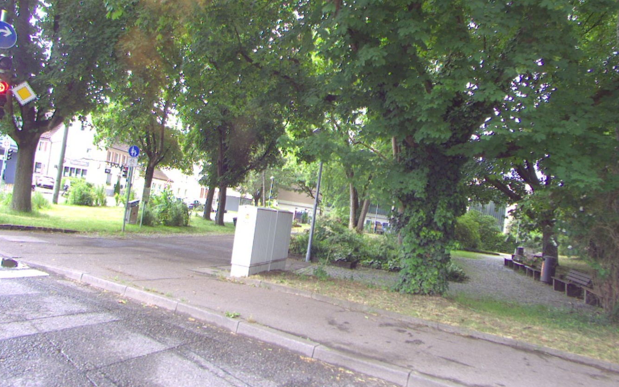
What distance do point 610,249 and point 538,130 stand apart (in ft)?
11.4

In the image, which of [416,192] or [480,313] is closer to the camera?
[480,313]

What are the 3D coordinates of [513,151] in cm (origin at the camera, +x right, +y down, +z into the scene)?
(360, -71, 814)

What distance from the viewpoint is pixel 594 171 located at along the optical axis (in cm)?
662

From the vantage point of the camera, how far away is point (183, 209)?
22662mm

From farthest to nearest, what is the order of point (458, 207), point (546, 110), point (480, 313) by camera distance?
point (458, 207), point (480, 313), point (546, 110)

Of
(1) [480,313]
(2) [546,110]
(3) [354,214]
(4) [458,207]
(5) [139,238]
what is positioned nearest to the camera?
(2) [546,110]

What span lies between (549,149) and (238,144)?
67.2 ft

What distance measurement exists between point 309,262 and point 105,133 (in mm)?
18244

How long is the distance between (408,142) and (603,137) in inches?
114

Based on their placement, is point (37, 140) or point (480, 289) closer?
point (480, 289)

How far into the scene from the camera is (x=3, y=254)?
802cm

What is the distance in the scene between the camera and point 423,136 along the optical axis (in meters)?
6.88

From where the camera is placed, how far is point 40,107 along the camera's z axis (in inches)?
576

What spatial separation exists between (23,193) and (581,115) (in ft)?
53.8

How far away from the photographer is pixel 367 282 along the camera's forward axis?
37.6ft

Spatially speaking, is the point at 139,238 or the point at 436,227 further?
the point at 139,238

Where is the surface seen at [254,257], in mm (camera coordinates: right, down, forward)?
(-1044, 1181, 8640)

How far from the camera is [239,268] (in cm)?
854

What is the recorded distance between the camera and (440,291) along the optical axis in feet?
28.4

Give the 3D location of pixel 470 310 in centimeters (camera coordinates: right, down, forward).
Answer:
(286, 202, 816)

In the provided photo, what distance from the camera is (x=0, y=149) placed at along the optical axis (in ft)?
140

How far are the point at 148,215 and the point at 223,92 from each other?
917cm
